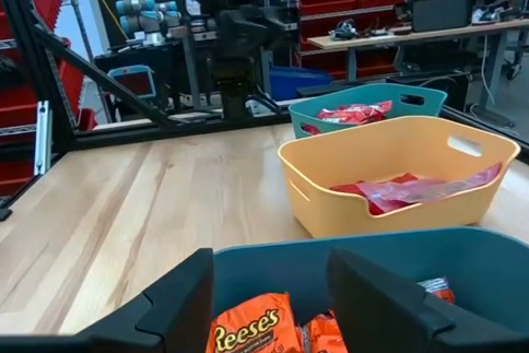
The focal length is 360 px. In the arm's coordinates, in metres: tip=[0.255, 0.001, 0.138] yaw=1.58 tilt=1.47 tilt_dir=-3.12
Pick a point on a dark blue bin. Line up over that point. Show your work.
Dark blue bin: at (500, 272)
Spot straight below the gripper: below the image
Gap right in the image ≈ 0.139 m
Gap up in the image ≈ 0.083 m
Image right, in the arm's axes = (cos(yaw), sin(yaw)) = (cos(1.58), sin(1.58)) = (-0.009, 1.000)
Image up, in the arm's axes = (-sin(yaw), cos(yaw)) = (-1.000, -0.009)
Move = gap right × image right + gap up × image up = 0.139 × (-0.009, 1.000) + 0.083 × (-1.000, -0.009) = (-0.084, 0.138) m
Goal = tip + move = (0.255, 0.001) + (-0.084, 0.138) = (0.171, 0.139) m
Distance to move = √((-0.084)² + 0.138²) = 0.162 m
Already lined up (within 0.02 m)? 0.162 ≥ 0.02, so no
